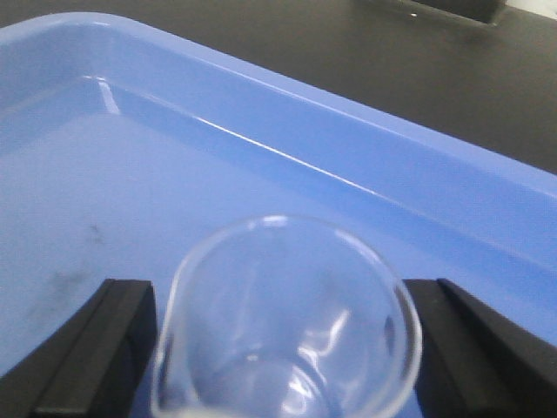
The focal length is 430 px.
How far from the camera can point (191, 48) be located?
0.22 m

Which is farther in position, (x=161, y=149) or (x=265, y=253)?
(x=161, y=149)

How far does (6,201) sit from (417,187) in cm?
17.4

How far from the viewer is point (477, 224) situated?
18.4 centimetres

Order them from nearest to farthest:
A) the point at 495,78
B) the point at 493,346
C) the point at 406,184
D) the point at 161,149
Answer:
1. the point at 493,346
2. the point at 406,184
3. the point at 161,149
4. the point at 495,78

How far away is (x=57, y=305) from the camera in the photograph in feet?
0.49

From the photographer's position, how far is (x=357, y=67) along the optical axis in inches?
12.66

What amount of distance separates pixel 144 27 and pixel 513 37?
34.9 centimetres

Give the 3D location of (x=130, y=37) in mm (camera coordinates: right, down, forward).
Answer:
(-78, -82, 226)

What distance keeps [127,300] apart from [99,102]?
16.5cm

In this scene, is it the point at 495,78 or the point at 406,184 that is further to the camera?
the point at 495,78

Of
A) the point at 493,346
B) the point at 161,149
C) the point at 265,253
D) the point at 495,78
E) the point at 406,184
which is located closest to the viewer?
the point at 493,346

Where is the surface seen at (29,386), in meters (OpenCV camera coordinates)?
(-0.041, 0.031, 0.071)

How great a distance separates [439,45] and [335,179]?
233 millimetres

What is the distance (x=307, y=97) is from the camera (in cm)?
19.1

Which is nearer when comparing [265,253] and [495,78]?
[265,253]

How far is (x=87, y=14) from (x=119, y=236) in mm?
132

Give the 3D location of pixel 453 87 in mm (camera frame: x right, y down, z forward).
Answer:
(125, -77, 312)

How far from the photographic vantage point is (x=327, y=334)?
0.12 m

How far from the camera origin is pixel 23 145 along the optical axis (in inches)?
8.03

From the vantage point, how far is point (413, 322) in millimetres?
91

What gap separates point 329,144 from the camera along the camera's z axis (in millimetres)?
197
